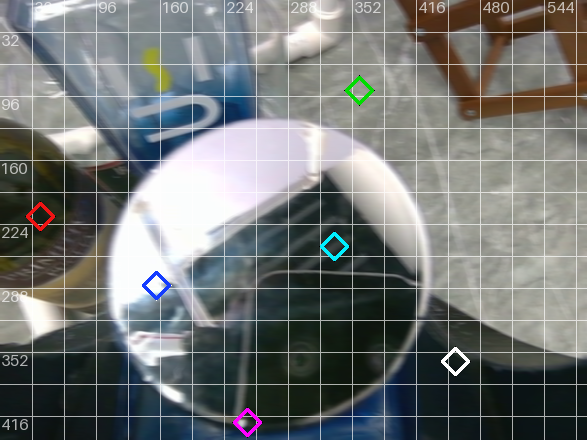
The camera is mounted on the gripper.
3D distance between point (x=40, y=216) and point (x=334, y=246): 16.3 cm.
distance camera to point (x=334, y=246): 8.1 cm.
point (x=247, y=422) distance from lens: 7.0 cm.
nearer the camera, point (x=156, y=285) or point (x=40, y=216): Point (x=156, y=285).
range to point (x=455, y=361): 6.6 cm.
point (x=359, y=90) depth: 43.0 cm.
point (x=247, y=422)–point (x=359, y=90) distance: 40.9 cm.
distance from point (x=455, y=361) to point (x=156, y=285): 5.7 cm.
